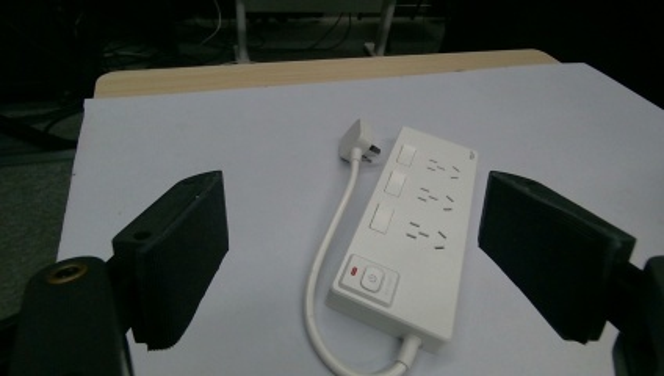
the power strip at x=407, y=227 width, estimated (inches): 3
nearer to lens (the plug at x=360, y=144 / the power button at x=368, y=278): power button
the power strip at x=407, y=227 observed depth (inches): 11
